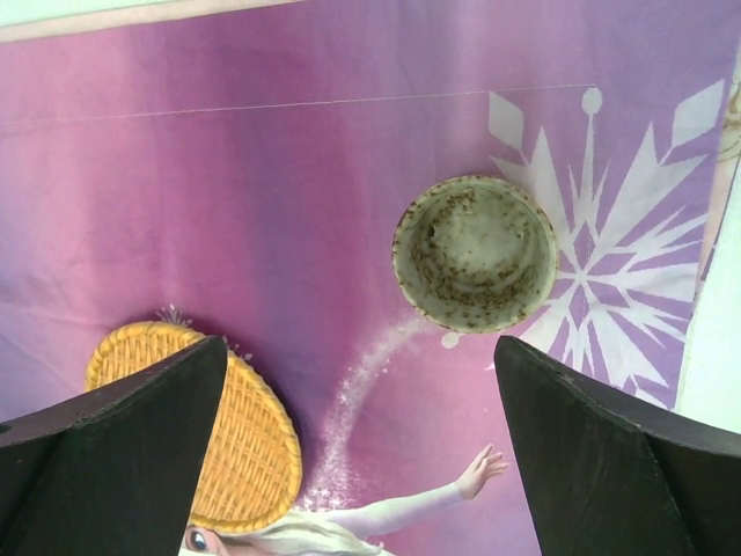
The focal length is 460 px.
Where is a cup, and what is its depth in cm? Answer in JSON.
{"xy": [475, 253], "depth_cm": 23.0}
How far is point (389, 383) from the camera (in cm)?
27.7
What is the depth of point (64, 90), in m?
0.27
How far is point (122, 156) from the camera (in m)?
0.28
